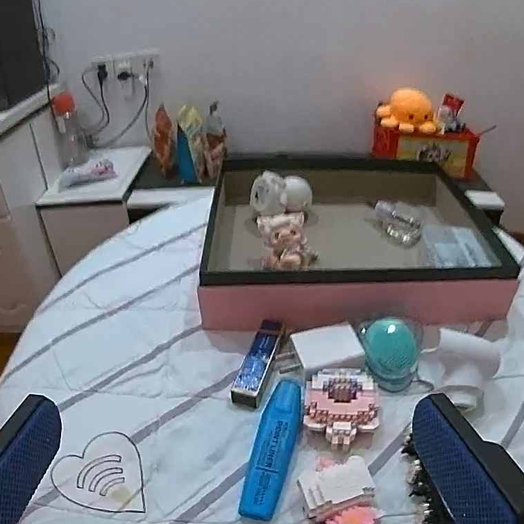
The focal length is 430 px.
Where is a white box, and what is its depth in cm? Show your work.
Location: (325, 346)
Edges: (295, 353), (361, 344)
Apparent span = sqrt((361 - 295)**2 + (353 - 344)**2) = 67 px
Actual span ~ 5.0 cm
Distance from the camera = focal length * actual span / apparent span = 430 * 5.0 / 67 = 32.1 cm
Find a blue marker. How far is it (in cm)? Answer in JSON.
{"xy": [273, 448], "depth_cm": 25.3}
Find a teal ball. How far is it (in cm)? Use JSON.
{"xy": [390, 346], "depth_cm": 30.1}
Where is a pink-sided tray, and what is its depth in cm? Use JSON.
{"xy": [353, 297], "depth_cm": 33.2}
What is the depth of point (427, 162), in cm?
49.5
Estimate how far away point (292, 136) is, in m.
1.446
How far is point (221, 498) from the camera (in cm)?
23.7
